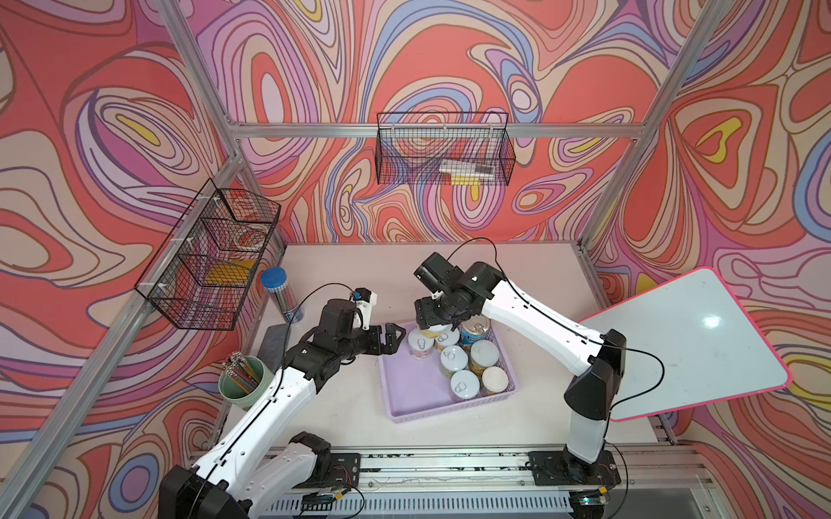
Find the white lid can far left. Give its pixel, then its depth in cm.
(454, 357), 87.3 cm
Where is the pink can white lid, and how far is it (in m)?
(464, 384), 0.827 m
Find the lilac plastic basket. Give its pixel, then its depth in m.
(420, 389), 0.874 m
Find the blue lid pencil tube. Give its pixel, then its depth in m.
(275, 279), 0.867 m
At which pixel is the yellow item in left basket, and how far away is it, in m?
(236, 272), 0.728 m
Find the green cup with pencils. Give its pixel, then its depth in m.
(236, 365), 0.740 m
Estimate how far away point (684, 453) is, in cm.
79.4
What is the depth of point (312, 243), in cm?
125.6
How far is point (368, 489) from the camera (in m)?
0.730
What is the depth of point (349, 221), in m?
1.187
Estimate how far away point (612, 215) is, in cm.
109.6
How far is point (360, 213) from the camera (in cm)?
116.5
